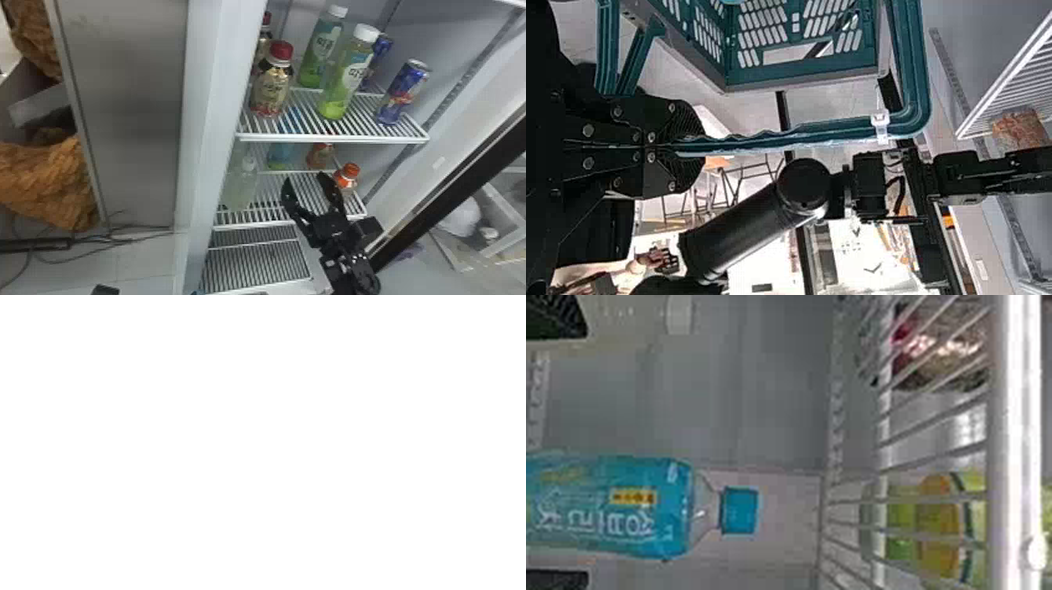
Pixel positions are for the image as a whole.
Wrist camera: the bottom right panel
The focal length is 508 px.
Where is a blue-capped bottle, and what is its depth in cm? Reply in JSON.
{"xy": [592, 507], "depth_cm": 30.3}
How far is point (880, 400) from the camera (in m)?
0.322
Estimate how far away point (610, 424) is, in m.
0.489
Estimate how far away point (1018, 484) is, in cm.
14.9
